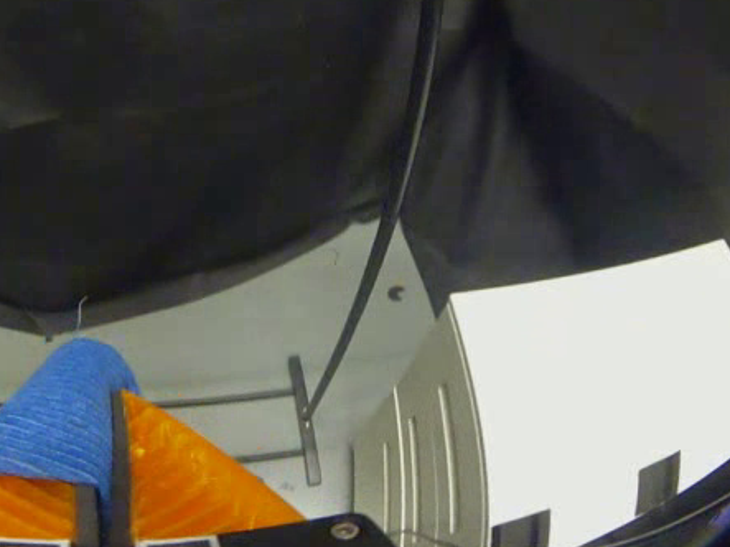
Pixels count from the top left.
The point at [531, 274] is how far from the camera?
127.4 cm
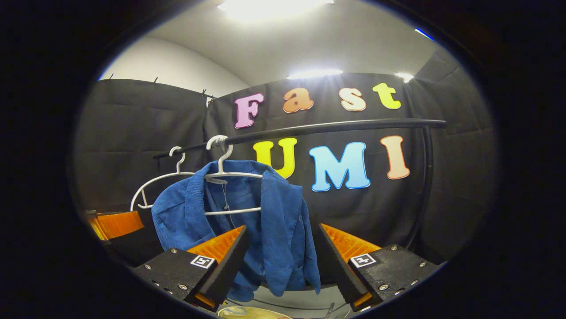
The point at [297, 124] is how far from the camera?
94.9 cm
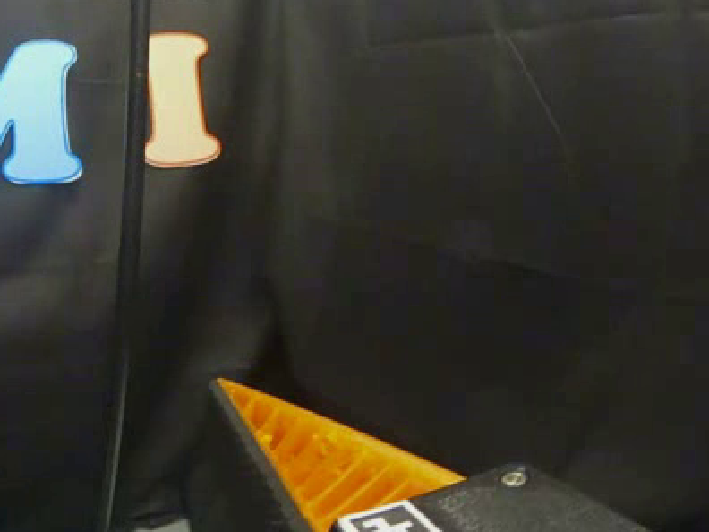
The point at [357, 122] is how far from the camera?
104.6 cm
